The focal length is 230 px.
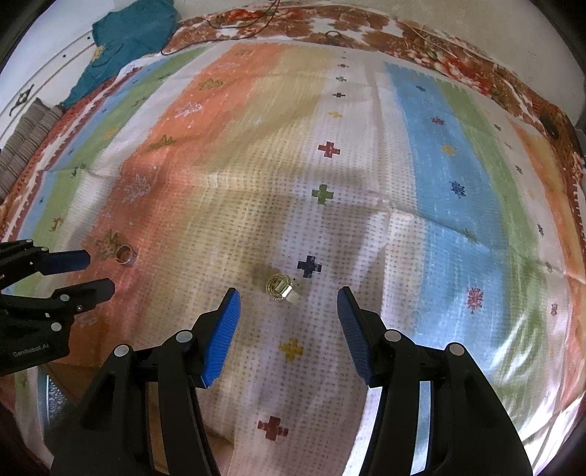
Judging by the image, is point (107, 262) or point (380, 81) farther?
point (380, 81)

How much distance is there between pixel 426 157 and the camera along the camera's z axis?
19.8 centimetres

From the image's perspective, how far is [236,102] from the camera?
241 millimetres

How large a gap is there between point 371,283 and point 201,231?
133 mm

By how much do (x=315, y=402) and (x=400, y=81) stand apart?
44.1 cm

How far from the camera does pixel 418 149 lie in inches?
7.98

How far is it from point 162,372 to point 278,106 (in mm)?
268

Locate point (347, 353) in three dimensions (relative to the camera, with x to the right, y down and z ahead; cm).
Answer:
(3.5, 7.3, 12.7)

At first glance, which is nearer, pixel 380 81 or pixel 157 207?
pixel 157 207

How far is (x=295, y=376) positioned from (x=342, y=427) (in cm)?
4.9

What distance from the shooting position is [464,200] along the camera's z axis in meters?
0.178

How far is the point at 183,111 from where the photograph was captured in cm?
24.0

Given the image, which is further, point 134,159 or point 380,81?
point 380,81

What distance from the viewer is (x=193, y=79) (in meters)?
0.277

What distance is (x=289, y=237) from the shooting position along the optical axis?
16.3cm

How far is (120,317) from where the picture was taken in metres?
0.139

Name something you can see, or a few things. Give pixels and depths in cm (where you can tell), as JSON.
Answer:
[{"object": "thin dark cord", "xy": [234, 26]}, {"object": "striped cloth", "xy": [439, 154], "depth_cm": 20.3}, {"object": "gold ornate ring", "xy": [279, 287]}, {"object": "teal garment", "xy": [124, 40]}]

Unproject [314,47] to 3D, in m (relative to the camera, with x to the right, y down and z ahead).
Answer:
(0.045, -0.397, 0.338)
